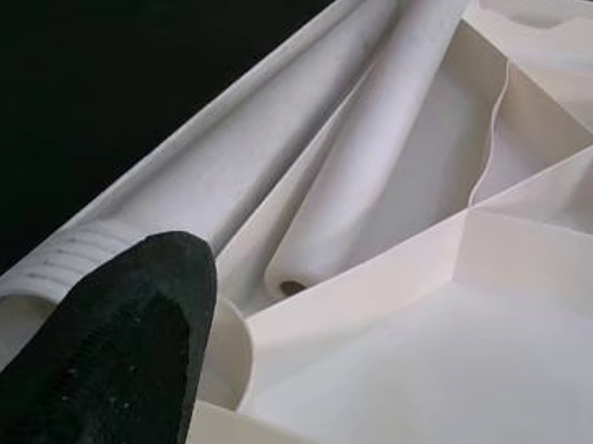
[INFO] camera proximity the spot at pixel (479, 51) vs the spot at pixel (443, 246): the spot at pixel (443, 246)
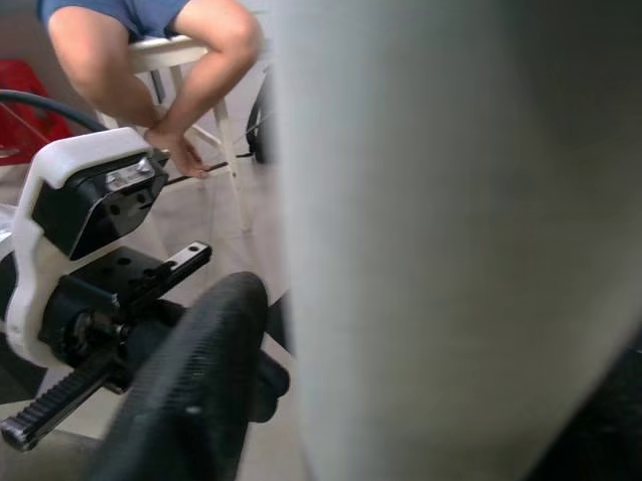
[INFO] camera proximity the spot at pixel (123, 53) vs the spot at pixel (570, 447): the spot at pixel (570, 447)
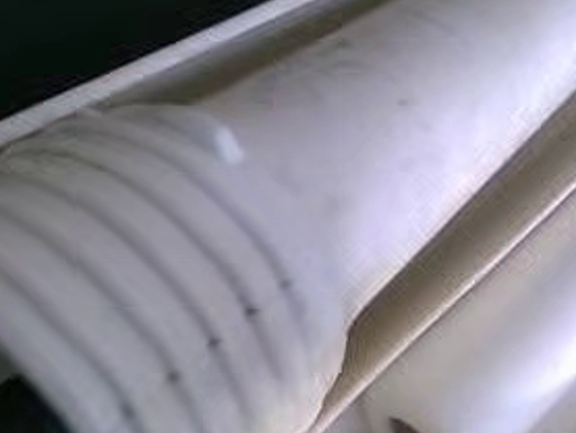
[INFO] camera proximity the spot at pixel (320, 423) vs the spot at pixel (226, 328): the spot at pixel (226, 328)
